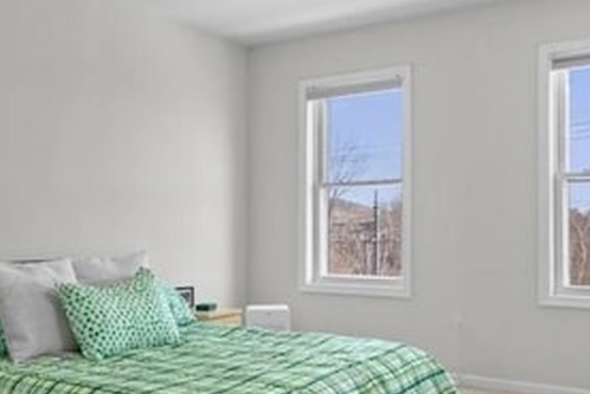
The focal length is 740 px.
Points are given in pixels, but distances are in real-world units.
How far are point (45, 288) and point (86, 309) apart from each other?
30 cm

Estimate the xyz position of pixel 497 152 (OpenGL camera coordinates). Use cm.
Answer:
(135, 29, -536)

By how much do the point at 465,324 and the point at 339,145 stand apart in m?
1.72

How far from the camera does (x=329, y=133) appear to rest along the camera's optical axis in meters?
6.15

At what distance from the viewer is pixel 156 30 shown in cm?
534

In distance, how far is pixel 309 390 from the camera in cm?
277

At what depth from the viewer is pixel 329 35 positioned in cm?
601

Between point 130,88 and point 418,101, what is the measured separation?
6.85 ft

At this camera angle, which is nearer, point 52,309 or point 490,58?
point 52,309

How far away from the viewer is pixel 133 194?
5027 millimetres

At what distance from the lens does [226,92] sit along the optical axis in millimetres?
6115

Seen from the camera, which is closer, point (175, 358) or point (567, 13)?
point (175, 358)

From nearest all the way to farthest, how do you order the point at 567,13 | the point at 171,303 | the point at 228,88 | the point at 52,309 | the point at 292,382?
the point at 292,382 → the point at 52,309 → the point at 171,303 → the point at 567,13 → the point at 228,88

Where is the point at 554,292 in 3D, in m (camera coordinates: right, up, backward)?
(1.69, -0.65, -5.15)

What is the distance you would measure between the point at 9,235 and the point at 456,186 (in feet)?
10.2

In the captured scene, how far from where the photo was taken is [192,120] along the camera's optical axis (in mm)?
5673

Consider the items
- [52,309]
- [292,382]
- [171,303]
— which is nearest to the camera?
[292,382]

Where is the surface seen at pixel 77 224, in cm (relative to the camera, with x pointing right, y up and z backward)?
(-138, -17, -455)

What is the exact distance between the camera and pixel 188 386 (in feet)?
8.86

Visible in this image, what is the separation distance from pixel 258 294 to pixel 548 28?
2872 mm

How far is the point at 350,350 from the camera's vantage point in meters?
3.63

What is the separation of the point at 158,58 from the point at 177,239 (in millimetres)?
1317

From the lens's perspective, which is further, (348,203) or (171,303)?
(348,203)
